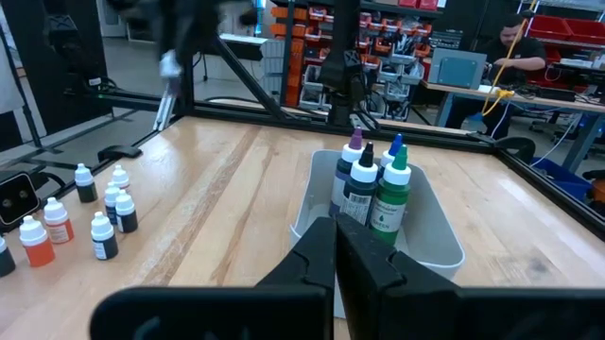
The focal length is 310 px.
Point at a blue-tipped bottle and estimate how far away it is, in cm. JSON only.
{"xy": [389, 154], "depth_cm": 36.0}
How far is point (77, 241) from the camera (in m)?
0.313
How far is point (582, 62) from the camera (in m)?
3.412
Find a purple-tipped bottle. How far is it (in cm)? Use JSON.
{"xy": [354, 147], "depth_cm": 35.7}
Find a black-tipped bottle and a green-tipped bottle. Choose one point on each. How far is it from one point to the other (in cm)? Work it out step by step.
Black-tipped bottle: at (360, 187), depth: about 32.3 cm
Green-tipped bottle: at (389, 201), depth: about 33.0 cm
Gap in the image plane: about 3.6 cm
Depth gap = 33.0 - 32.3 = 0.7 cm
Distance = sqrt(gap in the image plane^2 + depth gap^2) = sqrt(3.6^2 + 0.7^2) = 3.7 cm
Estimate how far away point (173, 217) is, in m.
0.367
